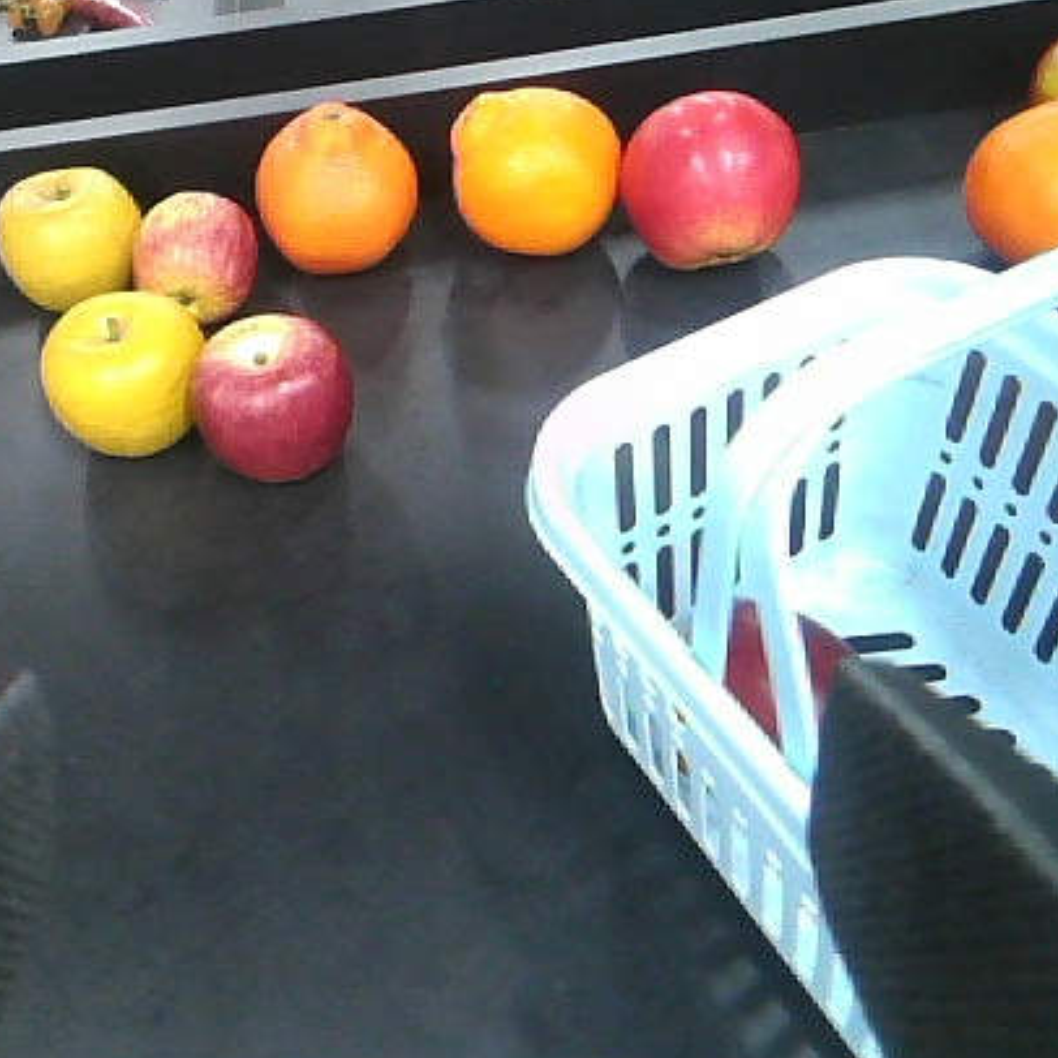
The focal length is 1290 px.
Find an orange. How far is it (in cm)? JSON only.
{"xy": [538, 152], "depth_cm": 68.0}
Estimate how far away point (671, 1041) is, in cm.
42.6
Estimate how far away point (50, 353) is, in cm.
62.0
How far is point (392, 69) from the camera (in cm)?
84.4
